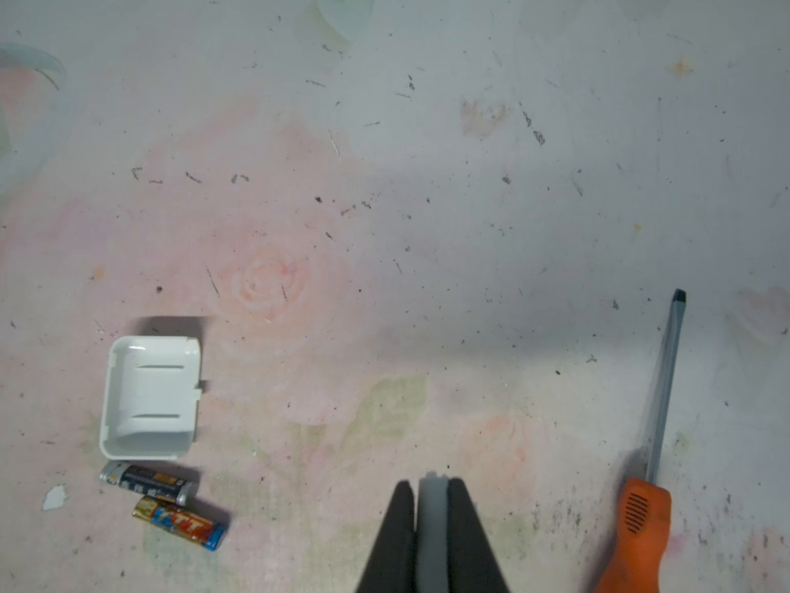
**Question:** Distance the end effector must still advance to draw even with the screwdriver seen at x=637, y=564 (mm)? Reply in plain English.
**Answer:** The along-axis distance from the fingertips to the screwdriver seen at x=637, y=564 works out to 31 mm.

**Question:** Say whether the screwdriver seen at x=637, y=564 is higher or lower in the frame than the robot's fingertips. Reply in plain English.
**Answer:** The screwdriver seen at x=637, y=564 is lower in the frame.

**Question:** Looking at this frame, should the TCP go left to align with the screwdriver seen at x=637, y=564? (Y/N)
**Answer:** N

